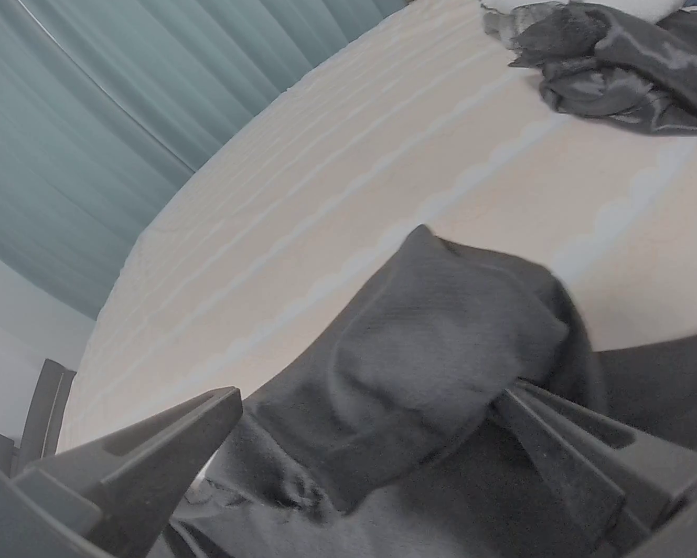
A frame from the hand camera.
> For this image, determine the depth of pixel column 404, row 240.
Maybe 0.147 m.
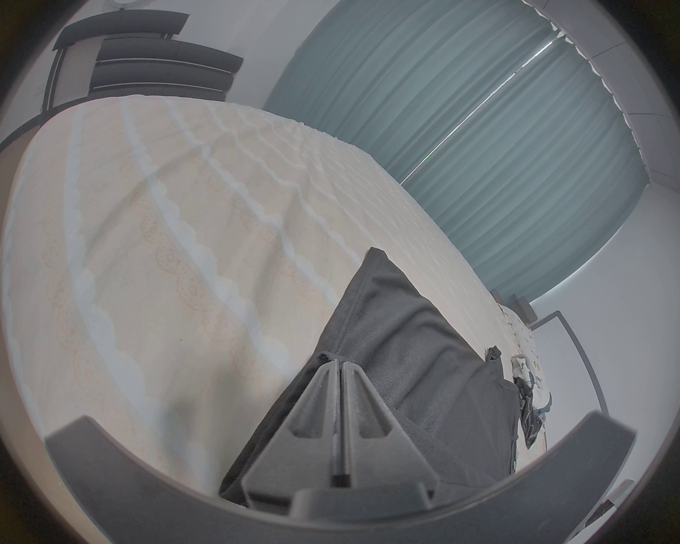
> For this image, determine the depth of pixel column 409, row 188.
Maybe 1.399 m.
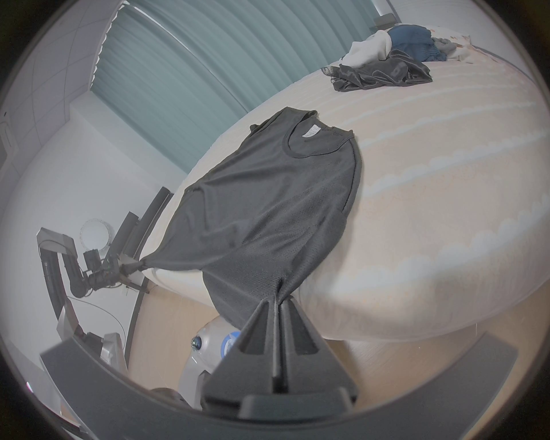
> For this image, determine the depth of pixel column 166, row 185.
Maybe 2.106 m.
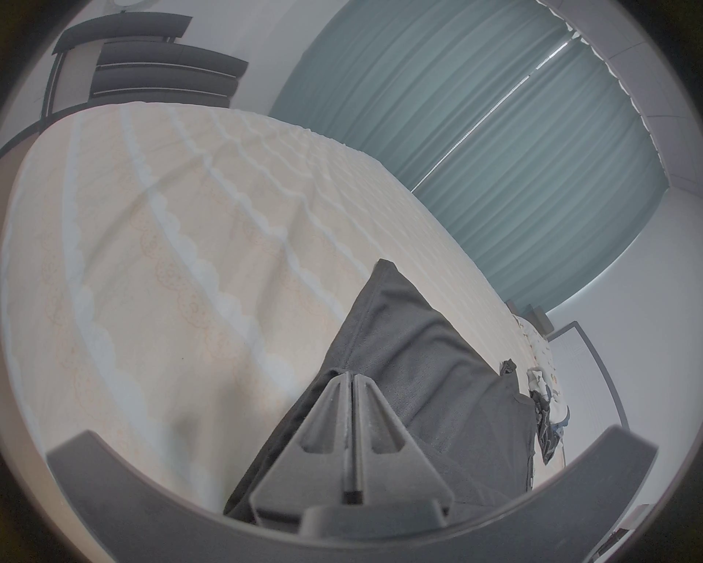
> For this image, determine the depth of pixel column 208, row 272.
Maybe 0.109 m.
